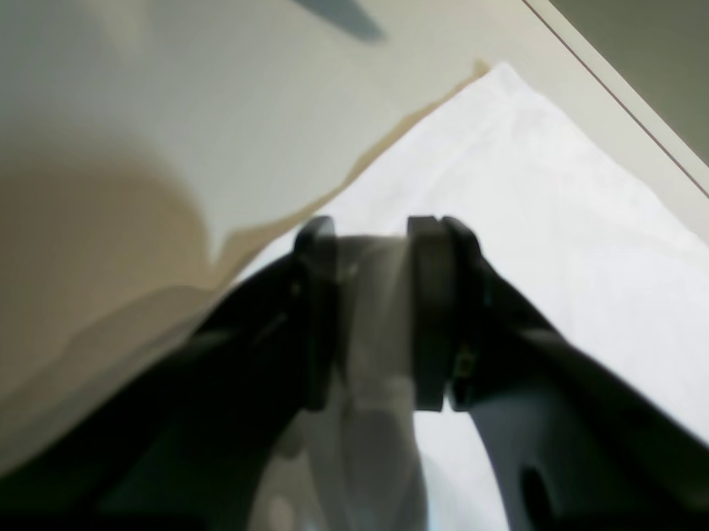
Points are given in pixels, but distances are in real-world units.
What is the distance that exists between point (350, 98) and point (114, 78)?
0.107 m

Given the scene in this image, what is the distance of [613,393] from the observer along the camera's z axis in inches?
2.43

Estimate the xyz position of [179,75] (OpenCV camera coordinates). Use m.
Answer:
(-0.073, -0.079, 0.197)

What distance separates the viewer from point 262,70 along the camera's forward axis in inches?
8.70

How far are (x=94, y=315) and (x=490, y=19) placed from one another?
381 millimetres

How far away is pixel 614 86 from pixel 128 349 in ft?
1.513

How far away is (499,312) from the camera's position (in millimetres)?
82

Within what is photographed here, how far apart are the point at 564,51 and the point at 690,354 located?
1.002 feet

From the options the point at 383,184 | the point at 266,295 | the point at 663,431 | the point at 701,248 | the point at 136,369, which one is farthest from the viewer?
the point at 701,248

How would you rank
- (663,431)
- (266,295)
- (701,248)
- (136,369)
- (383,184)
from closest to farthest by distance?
(663,431), (266,295), (136,369), (383,184), (701,248)

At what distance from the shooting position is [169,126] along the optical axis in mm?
180

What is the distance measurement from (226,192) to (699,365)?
0.257 metres

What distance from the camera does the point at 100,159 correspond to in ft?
0.527

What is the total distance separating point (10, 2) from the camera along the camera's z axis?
0.593ft

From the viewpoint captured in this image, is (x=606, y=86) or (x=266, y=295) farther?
(x=606, y=86)

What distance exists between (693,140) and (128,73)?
46.4cm

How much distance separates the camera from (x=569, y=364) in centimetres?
6.8

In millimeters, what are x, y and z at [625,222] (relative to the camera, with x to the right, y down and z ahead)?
(177, -28, 288)

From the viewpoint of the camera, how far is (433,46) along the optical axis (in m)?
0.310

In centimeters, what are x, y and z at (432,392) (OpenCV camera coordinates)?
(1.7, 2.7, 9.8)

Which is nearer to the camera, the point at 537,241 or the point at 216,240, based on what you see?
the point at 216,240

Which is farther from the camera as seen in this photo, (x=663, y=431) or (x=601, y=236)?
(x=601, y=236)

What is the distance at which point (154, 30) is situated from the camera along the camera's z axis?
20.5 cm
